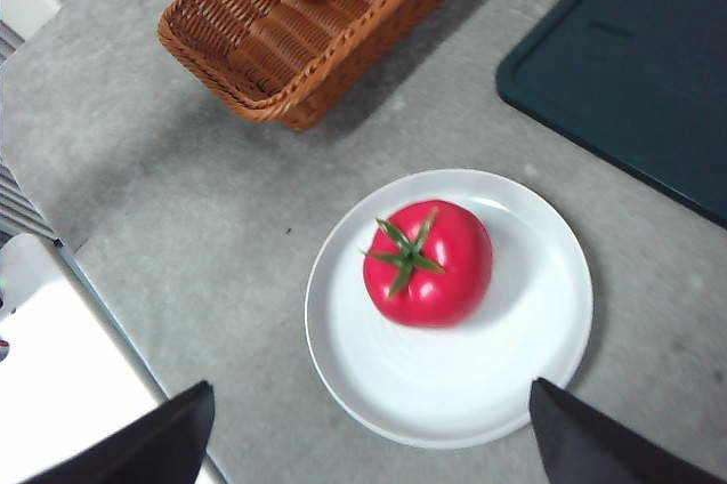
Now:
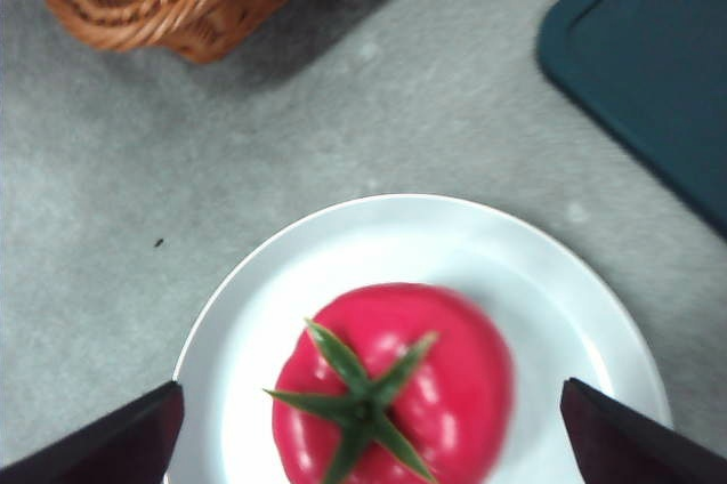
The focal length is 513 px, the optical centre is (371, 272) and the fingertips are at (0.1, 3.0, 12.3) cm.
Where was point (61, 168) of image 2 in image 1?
[228, 200]
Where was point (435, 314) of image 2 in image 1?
[440, 205]
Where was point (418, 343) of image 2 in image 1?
[431, 216]
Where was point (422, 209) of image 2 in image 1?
[438, 178]
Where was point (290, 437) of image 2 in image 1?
[374, 276]
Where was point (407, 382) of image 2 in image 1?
[427, 236]
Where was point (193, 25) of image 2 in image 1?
[300, 105]
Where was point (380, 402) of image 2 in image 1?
[416, 249]
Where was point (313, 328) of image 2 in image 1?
[382, 224]
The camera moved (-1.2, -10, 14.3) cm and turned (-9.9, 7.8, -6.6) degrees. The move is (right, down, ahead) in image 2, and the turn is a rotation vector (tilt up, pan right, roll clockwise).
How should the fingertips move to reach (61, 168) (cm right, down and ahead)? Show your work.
Same point in image 1: (228, 200)
Lens distortion: small
Without the rotation = (228, 200) rotated by (9.9, -7.8, 6.6) degrees = (157, 78)
Parallax in x = 157 - 61 = 96 px
Pixels from centre = 157 - 371 = -214 px
Depth = (focal length * move right - pixels from centre * move ahead) / parallax = (513 * (-1.2) - (-214) * 14.3) / 96 = (-615.6 - (-3060.2)) / 96 = 2444.6 / 96 = 25.5 cm
Right of the camera = (x - centre x) * depth / focal length = (61 - 371) * 25.5 / 513 = -15.4 cm
Down from the camera = (y - centre y) * depth / focal length = (168 - 272) * 25.5 / 513 = -5.2 cm
From the fingertips = (right, down, depth) - fingertips = (-15.4, -5.2, 25.5) - (0.1, 3.0, 12.3) = (-15.5, -8.2, 13.2) cm
Is that point where the fingertips would close? no
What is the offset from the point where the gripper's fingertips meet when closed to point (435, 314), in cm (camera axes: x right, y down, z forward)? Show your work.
Same point in image 1: (440, 205)
Lens distortion: small
Without the rotation = (440, 205) rotated by (9.9, -7.8, 6.6) degrees = (384, 118)
Parallax in y = 118 - 314 = -196 px
Pixels from centre = 118 - 272 = -154 px
Depth = (focal length * move down - pixels from centre * move ahead) / parallax = (513 * (-10) - (-154) * 14.3) / (-196) = (-5130 - (-2202.2)) / (-196) = -2927.8 / (-196) = 14.9 cm
Right of the camera = (x - centre x) * depth / focal length = (435 - 371) * 14.9 / 513 = 1.9 cm
Down from the camera = (y - centre y) * depth / focal length = (314 - 272) * 14.9 / 513 = 1.2 cm
From the fingertips = (right, down, depth) - fingertips = (1.9, 1.2, 14.9) - (0.1, 3.0, 12.3) = (1.8, -1.8, 2.6) cm
Is that point where the fingertips would close? no
